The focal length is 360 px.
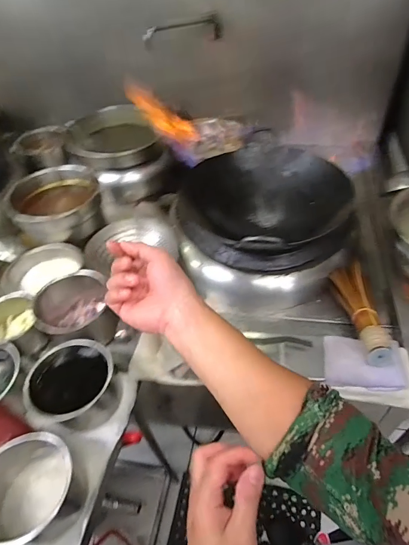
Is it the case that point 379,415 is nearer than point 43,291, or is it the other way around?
point 43,291

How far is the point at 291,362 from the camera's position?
0.72 m

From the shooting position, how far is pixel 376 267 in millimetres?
962

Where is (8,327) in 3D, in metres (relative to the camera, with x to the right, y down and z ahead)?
(-0.439, 0.127, 0.849)

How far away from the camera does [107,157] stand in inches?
51.02

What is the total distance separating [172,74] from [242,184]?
607 millimetres

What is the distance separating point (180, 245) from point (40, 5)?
4.717ft

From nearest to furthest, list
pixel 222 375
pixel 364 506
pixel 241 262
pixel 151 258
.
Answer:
pixel 364 506 → pixel 222 375 → pixel 151 258 → pixel 241 262

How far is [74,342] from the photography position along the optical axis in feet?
2.24

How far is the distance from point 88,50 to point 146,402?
1.67 metres

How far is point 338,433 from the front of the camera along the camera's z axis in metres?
0.31

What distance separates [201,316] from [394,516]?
0.24 meters

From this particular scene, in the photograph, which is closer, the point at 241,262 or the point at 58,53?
the point at 241,262

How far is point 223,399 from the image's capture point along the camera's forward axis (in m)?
0.36

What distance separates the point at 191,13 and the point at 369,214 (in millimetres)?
877

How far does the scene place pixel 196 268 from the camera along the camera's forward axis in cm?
97.3

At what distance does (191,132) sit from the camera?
107.2 centimetres

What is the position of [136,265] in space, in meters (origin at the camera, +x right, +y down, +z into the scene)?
(-0.084, -0.007, 0.463)

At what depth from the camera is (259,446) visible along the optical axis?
335 mm

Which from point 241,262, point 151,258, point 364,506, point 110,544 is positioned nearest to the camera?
point 364,506

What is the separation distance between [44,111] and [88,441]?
5.959 feet

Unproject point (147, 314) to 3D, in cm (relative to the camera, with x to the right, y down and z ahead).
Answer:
(-6.3, 5.0, 41.5)

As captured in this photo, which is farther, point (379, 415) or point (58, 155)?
point (58, 155)
